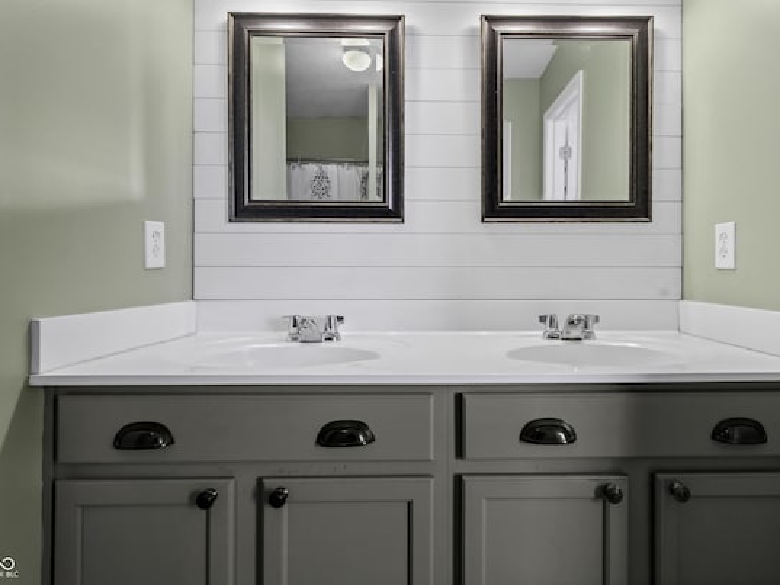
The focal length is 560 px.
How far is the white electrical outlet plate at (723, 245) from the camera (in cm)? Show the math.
Edges: (724, 222), (724, 270)
True span ≈ 12.0 cm
Span in the image = 270 − 222 = 48 px
Distance = focal length × true span / span in the image = 560 × 12.0 / 48 = 140.0 cm
